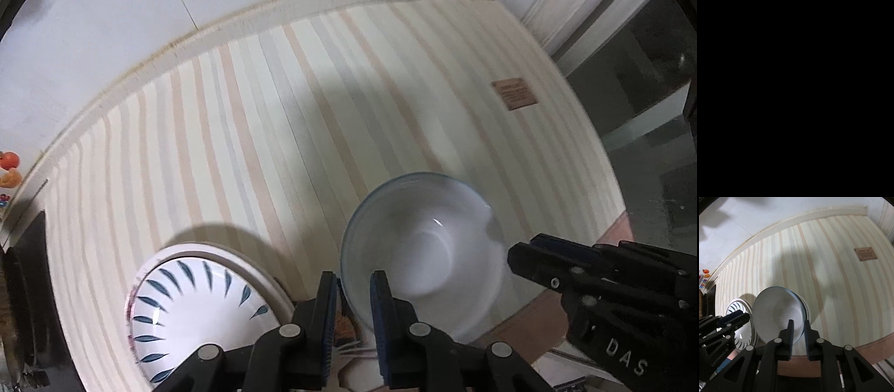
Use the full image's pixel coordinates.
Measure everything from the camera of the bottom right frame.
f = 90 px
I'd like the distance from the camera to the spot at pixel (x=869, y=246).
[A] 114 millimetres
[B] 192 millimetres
[B]
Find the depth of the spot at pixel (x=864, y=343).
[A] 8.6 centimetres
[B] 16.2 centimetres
[B]
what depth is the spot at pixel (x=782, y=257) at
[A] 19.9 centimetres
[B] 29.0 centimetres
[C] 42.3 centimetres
[B]
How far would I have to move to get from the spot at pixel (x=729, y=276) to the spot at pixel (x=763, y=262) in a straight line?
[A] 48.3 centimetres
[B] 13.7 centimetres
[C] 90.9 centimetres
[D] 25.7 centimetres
[D]
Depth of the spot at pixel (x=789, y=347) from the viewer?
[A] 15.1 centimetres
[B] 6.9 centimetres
[B]
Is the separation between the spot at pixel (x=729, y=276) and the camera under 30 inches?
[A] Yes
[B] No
[A]
